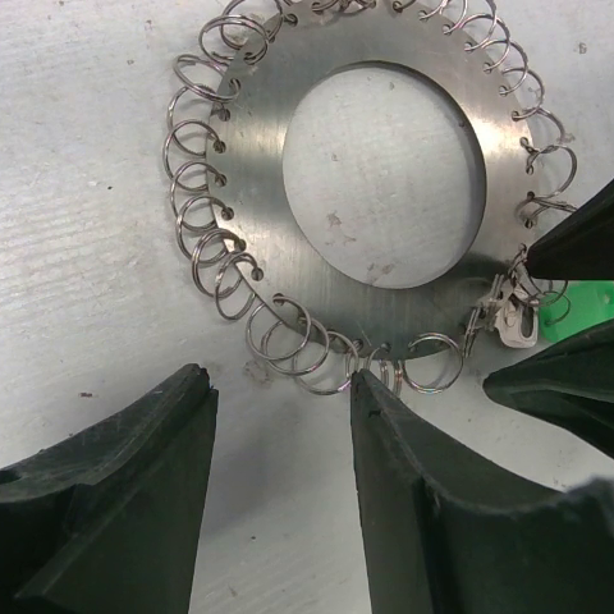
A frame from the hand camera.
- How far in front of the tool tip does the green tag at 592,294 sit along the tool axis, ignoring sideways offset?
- Approx. 7 cm.
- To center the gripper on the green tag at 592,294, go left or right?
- Right, that's it.
